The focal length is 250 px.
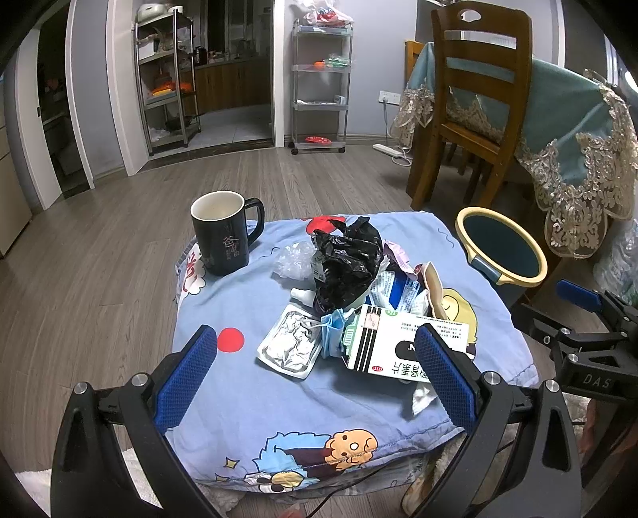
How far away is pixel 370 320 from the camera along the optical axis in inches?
9.60

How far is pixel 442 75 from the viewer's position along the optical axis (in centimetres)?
59.9

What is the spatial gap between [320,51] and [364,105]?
530mm

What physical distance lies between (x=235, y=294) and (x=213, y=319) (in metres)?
0.053

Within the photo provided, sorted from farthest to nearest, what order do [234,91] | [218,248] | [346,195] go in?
[234,91] > [346,195] > [218,248]

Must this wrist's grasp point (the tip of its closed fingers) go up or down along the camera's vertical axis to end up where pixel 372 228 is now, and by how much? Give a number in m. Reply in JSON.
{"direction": "up", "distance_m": 0.075}

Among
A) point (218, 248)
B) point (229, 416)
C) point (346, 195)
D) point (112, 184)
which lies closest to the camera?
point (229, 416)

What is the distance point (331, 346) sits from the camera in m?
0.254

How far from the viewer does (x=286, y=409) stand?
0.235 m

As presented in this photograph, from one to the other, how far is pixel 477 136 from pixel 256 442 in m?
0.937

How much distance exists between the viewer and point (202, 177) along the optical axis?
120.0 centimetres

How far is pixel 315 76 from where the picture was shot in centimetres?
122.3

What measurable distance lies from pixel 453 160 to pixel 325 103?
3.513ft

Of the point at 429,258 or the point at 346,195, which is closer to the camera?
the point at 429,258

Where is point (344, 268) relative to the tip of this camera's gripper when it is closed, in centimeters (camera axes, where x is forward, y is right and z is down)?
(11.8, 2.9, -2.7)

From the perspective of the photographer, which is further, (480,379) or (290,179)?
(290,179)

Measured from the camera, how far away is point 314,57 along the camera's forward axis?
3.529 feet

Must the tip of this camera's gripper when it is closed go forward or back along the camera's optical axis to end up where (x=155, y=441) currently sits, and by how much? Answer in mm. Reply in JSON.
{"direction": "back", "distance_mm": 91}

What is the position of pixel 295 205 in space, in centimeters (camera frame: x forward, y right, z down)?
(98.4, -8.4, -22.9)

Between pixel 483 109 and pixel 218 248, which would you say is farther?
pixel 483 109

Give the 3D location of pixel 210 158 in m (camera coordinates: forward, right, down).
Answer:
(1.418, -0.695, -0.679)

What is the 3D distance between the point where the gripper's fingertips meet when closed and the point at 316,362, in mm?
173

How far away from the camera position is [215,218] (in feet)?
1.134

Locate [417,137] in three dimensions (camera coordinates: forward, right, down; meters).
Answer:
(0.923, 0.451, -0.549)

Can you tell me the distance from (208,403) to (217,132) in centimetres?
233.1

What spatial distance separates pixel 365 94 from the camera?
1388mm

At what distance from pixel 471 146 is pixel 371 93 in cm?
111.1
